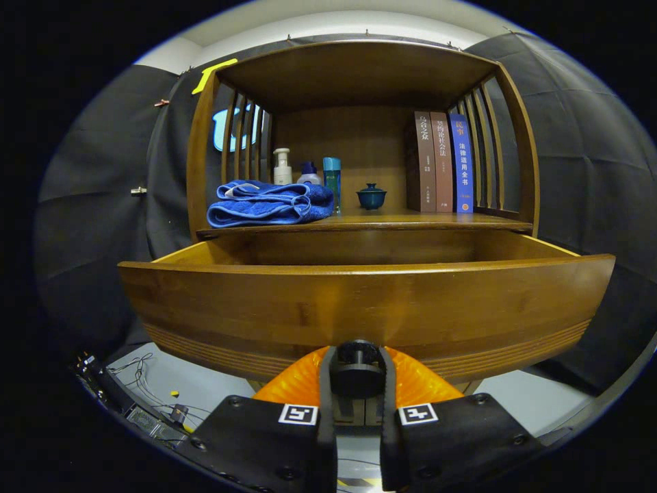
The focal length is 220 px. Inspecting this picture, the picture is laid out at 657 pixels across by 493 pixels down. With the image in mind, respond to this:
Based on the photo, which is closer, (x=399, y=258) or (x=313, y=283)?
(x=313, y=283)

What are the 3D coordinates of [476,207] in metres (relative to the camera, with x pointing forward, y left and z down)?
(0.422, -0.331, -0.106)

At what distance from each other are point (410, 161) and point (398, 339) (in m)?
0.504

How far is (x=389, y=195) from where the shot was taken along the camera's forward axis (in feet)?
1.963

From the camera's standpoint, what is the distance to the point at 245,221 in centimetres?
31.5

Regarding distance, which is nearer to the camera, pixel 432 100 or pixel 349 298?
pixel 349 298

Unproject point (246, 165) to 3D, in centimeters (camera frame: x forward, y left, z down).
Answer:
(48.3, 20.2, -22.2)

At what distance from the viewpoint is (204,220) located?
33.4 cm

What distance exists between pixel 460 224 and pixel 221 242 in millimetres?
368

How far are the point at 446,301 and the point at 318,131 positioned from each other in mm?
632

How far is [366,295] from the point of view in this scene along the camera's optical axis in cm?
13.4

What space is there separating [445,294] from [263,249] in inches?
14.59

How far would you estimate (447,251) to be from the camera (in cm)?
37.7

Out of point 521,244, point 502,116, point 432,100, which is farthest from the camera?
point 502,116

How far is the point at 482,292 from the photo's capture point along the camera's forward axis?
123 millimetres

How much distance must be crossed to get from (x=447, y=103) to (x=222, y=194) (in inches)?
25.18

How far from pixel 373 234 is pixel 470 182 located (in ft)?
0.859

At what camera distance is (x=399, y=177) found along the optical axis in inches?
22.83

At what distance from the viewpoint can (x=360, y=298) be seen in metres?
0.135

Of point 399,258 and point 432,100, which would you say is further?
point 432,100

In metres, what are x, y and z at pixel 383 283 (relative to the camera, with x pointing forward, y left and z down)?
(0.131, -0.033, 0.025)

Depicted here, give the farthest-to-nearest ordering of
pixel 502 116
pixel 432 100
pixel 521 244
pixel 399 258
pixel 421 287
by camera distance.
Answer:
pixel 502 116 > pixel 432 100 > pixel 399 258 > pixel 521 244 > pixel 421 287

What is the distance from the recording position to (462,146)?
14.88 inches
